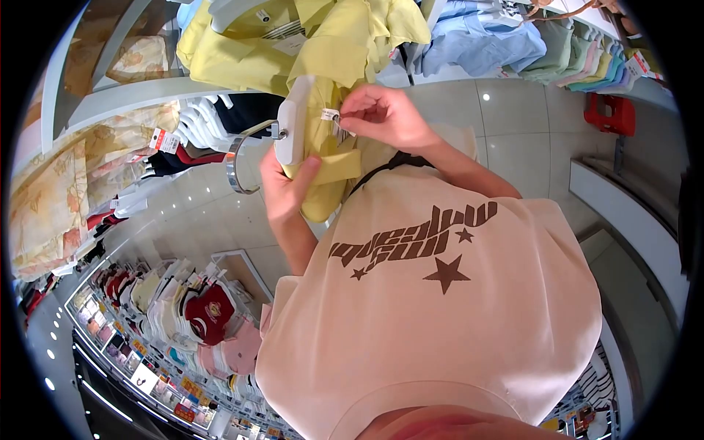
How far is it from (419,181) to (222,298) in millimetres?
1896

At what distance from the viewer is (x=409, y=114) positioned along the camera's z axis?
0.265m

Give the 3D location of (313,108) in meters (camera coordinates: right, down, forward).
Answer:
(-0.053, -0.152, 0.265)

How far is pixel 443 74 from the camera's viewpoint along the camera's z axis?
1068 mm

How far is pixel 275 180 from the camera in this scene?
11.13 inches

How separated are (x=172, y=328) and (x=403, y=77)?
2.506m

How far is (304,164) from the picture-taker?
258mm

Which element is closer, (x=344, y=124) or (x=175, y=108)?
(x=344, y=124)

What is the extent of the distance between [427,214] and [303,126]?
0.192 meters

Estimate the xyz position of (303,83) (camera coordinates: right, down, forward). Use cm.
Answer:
(-5.4, -15.3, 20.6)

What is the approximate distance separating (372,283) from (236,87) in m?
0.596

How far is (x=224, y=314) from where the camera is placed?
1599mm

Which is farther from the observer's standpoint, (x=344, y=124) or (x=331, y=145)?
(x=331, y=145)

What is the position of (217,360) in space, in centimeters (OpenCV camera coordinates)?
(-127.4, 127.6, 153.4)

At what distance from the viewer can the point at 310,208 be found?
1.134 feet

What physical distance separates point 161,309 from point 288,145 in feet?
6.319

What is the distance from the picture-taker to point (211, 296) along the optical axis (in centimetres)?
152.6

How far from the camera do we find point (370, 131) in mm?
275

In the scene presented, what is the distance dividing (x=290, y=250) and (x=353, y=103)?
26.4cm

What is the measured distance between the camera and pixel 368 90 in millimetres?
262
